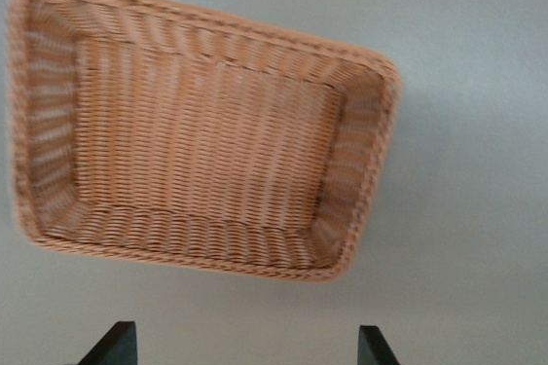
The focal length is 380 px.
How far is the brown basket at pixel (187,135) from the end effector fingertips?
about 28.6 cm

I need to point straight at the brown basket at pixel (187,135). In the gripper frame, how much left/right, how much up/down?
left by 8.0 cm, then up by 11.2 cm

